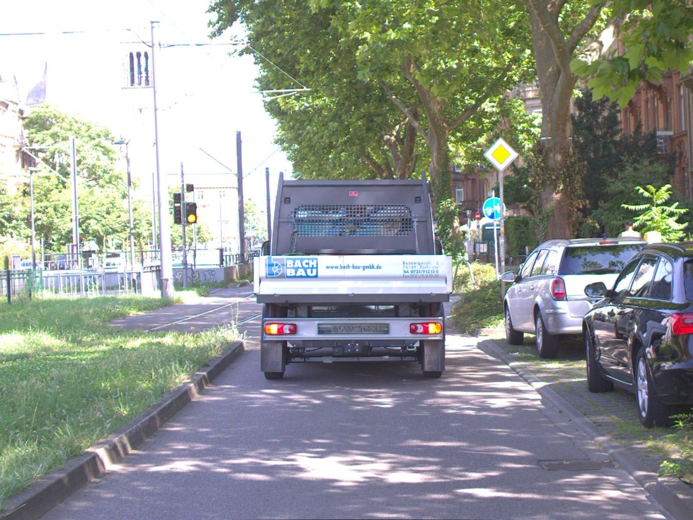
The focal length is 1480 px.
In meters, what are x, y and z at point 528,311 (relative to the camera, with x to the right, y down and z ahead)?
(2.58, 0.73, 21.07)

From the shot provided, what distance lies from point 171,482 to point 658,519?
3257mm

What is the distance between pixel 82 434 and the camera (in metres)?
11.1

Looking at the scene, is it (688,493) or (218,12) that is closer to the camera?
(688,493)

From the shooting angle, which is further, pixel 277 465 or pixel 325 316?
pixel 325 316

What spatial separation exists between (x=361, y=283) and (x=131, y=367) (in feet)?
13.2

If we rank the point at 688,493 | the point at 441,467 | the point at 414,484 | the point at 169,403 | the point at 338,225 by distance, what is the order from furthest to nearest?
the point at 338,225 > the point at 169,403 > the point at 441,467 > the point at 414,484 > the point at 688,493

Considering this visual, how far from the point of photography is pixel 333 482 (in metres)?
9.84

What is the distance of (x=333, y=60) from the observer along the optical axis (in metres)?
45.6

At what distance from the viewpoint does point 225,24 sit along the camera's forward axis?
148ft

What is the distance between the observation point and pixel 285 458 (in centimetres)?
1084

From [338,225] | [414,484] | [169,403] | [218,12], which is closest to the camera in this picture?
[414,484]

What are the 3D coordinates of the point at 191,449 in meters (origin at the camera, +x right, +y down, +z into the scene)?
(-1.20, 1.45, 11.45)

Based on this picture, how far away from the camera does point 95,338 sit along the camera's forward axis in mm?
23582

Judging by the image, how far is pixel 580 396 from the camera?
14796 mm

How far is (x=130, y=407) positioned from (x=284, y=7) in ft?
105

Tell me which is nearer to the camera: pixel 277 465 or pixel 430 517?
pixel 430 517

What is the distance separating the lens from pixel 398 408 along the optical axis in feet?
46.4

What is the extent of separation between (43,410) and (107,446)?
2.93 meters

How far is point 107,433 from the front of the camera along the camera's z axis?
37.7 ft

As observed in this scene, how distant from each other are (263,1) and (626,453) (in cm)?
3704

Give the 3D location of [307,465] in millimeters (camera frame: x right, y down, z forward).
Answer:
(-275, 1425, 10369)

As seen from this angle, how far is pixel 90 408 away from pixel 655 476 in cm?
560
